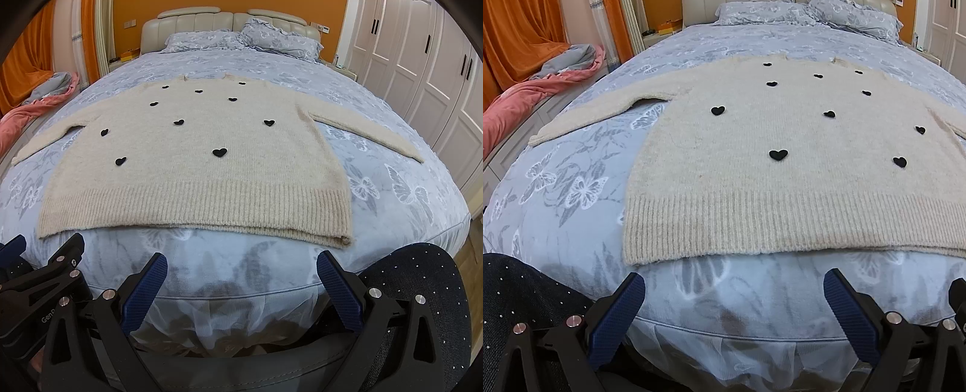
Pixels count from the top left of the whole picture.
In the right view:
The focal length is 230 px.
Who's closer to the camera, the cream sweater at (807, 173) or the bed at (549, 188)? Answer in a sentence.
The closer one is the cream sweater.
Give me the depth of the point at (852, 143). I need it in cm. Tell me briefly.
Depth: 23.8 cm.
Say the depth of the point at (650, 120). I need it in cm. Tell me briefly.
Roughly 34.2 cm from the viewpoint.
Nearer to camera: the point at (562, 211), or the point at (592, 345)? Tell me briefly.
the point at (592, 345)
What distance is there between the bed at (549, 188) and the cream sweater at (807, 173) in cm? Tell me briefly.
About 36.1 cm apart.
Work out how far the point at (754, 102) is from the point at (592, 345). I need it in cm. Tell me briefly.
Around 34.0 cm.
